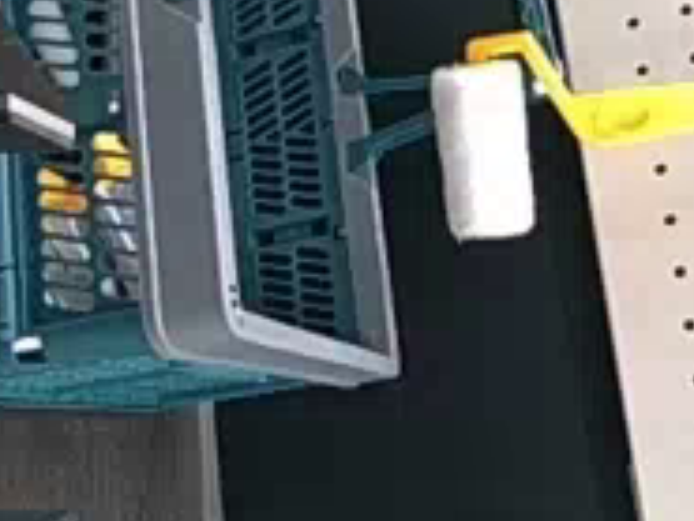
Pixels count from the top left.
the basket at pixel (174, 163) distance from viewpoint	281 millimeters
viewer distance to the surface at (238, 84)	506 millimeters
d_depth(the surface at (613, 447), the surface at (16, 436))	60 millimeters
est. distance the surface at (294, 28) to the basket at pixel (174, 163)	237 millimeters
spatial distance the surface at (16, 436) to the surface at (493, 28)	371 millimeters
